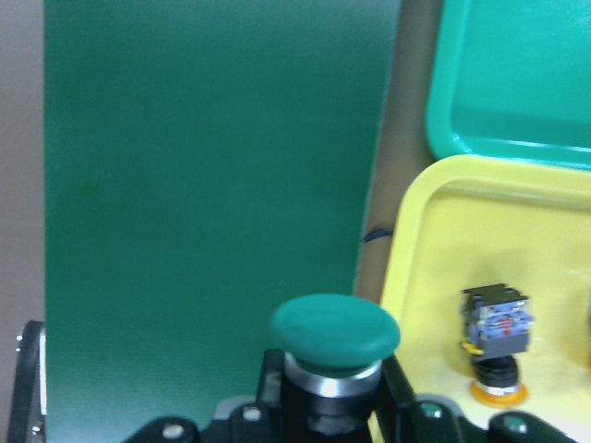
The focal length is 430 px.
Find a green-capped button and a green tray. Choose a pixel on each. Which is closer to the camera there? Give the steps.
Green-capped button: pixel (331, 331), depth ≈ 13.0 cm
Green tray: pixel (510, 97), depth ≈ 27.4 cm
Compare the depths: 13.0 < 27.4
Answer: green-capped button
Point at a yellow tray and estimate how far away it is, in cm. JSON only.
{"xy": [483, 221], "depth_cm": 29.0}
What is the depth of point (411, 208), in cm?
25.7
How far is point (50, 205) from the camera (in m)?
0.189
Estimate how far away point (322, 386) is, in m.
0.120
